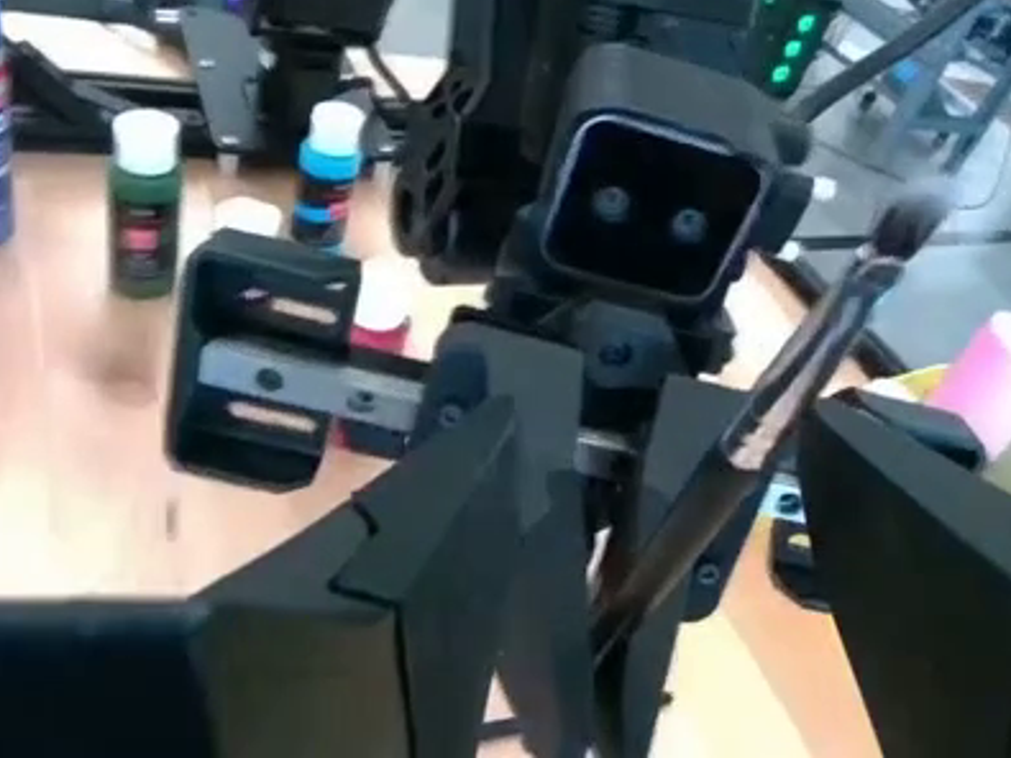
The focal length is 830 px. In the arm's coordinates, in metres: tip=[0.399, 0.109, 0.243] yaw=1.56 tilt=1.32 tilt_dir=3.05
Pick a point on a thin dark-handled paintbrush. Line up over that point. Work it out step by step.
Thin dark-handled paintbrush: pixel (787, 390)
Going straight down, the gripper lands at: (585, 602)
Offset right in the image ≈ 0.004 m
Offset up in the image ≈ -0.012 m (measured parallel to the ground, though from here the point appears above the landing spot)
Image right, in the arm's axes = (cos(yaw), sin(yaw)) = (cos(1.56), sin(1.56)) = (0.011, 1.000)
Image up, in the arm's axes = (-sin(yaw), cos(yaw)) = (-1.000, 0.011)
Move = offset right × image right + offset up × image up = 0.004 × (0.011, 1.000) + (-0.012) × (-1.000, 0.011) = (0.012, 0.004) m
Target = tip + move = (0.399, 0.109) + (0.012, 0.004) = (0.411, 0.113) m
Length of the move = √(0.012² + 0.004²) = 0.013 m
Lined up to begin with (within 0.02 m)? 0.013 < 0.02, so yes
